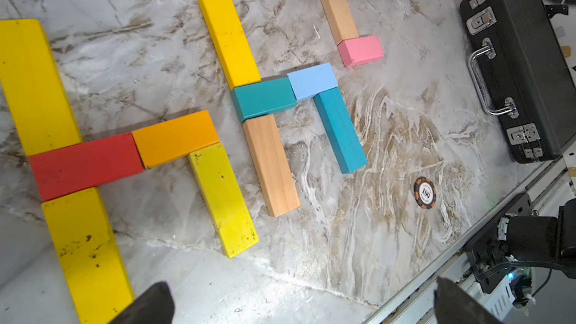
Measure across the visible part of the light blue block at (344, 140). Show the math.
Physical size: about 9.0 cm
Opposite edges: (325, 91), (356, 170)
Size in pixels = sqrt((356 - 325)^2 + (170 - 91)^2) = 85 px
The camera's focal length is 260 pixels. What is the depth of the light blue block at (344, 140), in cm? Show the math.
Distance = focal length * physical size / size in pixels = 260 * 9.0 / 85 = 27.5 cm
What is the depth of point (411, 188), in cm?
35.0
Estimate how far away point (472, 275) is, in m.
0.370
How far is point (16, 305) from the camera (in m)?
0.169
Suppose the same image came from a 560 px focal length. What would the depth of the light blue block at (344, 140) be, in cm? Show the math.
Distance = focal length * physical size / size in pixels = 560 * 9.0 / 85 = 59.3 cm
